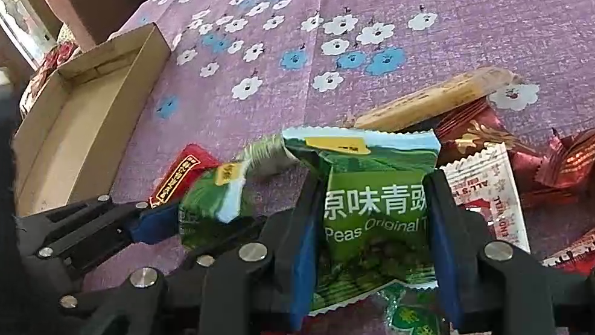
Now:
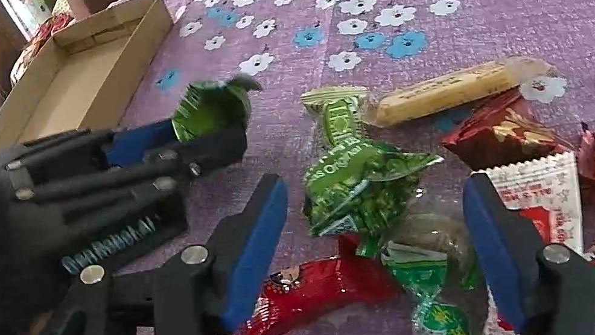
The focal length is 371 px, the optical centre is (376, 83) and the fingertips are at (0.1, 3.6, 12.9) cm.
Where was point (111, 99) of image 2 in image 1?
[115, 130]
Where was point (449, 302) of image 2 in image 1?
[415, 302]
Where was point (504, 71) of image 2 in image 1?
[469, 83]
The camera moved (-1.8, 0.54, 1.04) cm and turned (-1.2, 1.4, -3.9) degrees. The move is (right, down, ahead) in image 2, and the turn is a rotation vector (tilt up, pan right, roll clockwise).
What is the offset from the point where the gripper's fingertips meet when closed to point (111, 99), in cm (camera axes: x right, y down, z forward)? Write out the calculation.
In image 1: (115, 130)
Lens distortion: too large to triangulate
Depth by eye ≈ 23.7 cm
Right of the camera ≈ -20.9 cm
Down from the camera ≈ 1.3 cm
Offset = (right, down, depth) − fingertips = (-20.9, 1.3, 23.7) − (0.1, 3.6, 12.9) = (-21.0, -2.3, 10.8) cm
Is that point where the fingertips would close? no
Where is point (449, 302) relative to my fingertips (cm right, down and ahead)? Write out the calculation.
In image 1: (415, 302)
Lens distortion: too large to triangulate
Depth by eye ≈ 11.2 cm
Right of the camera ≈ 2.5 cm
Down from the camera ≈ 7.7 cm
Offset = (right, down, depth) − fingertips = (2.5, 7.7, 11.2) − (0.1, 3.6, 12.9) = (2.4, 4.1, -1.7) cm
Is that point where the fingertips would close? no
